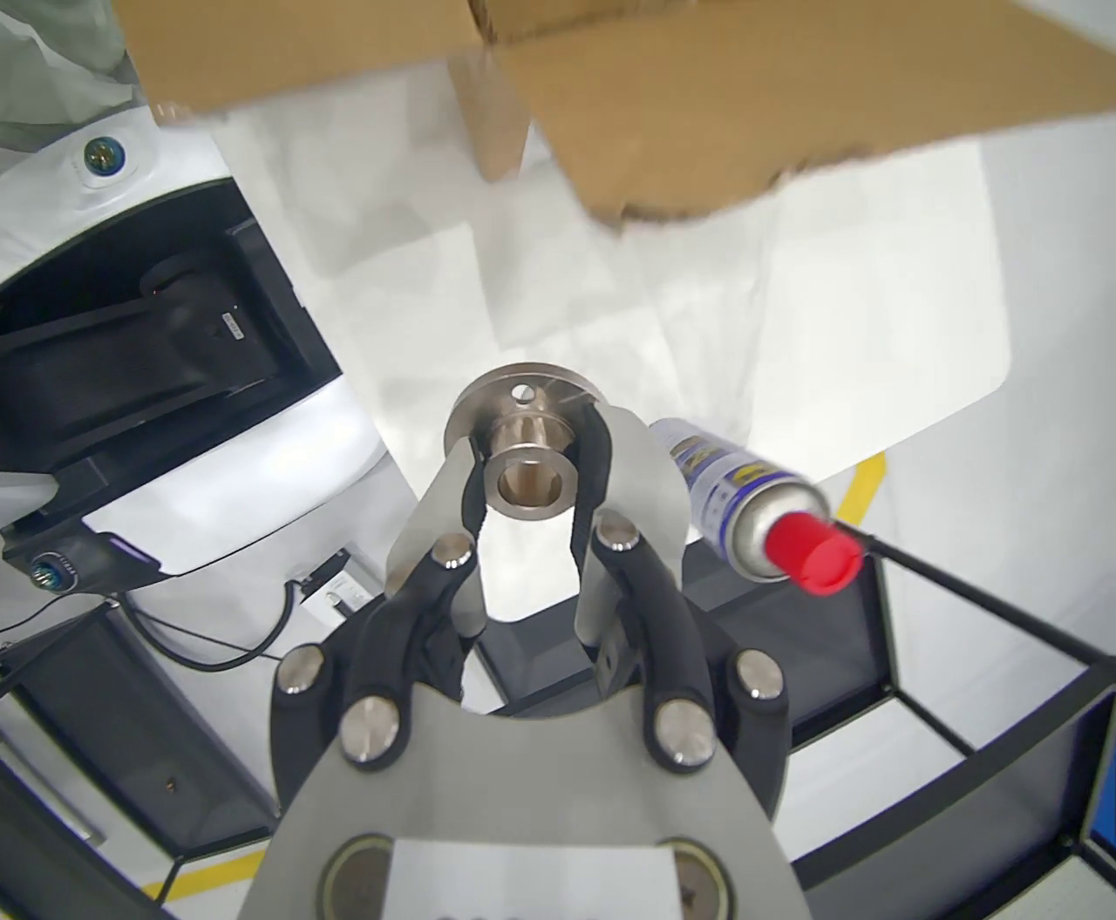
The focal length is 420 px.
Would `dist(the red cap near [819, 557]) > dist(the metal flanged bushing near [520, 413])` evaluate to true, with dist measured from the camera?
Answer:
yes
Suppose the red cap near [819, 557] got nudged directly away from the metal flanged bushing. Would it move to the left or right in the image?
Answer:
right
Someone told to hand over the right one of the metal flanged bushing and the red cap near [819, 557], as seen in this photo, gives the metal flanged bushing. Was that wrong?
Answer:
yes
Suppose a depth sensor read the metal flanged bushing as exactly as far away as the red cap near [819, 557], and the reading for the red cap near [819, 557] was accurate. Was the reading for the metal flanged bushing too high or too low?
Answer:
too high
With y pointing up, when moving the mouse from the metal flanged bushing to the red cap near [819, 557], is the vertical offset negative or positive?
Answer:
negative
